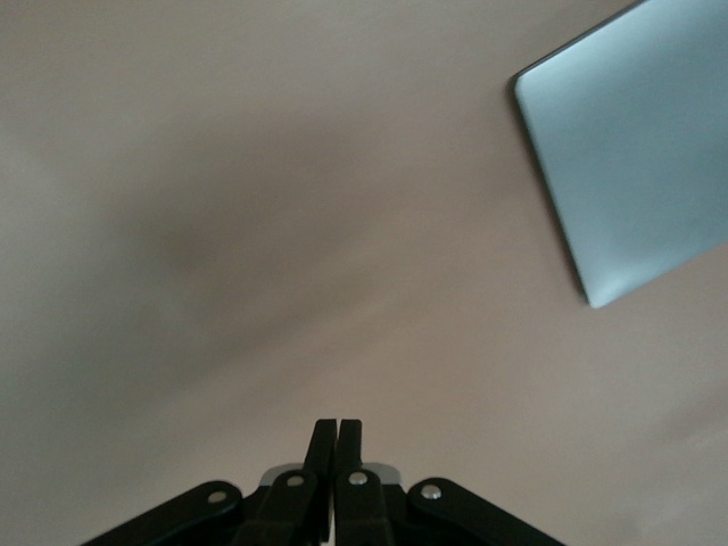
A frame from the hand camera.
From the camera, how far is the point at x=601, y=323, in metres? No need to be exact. About 0.39 m.
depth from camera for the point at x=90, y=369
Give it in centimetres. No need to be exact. About 33 cm.
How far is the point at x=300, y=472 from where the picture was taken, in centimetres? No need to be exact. About 12 cm.
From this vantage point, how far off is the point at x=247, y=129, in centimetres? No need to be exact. About 27 cm.
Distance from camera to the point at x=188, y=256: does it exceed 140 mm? Yep.
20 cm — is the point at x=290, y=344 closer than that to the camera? Nope.
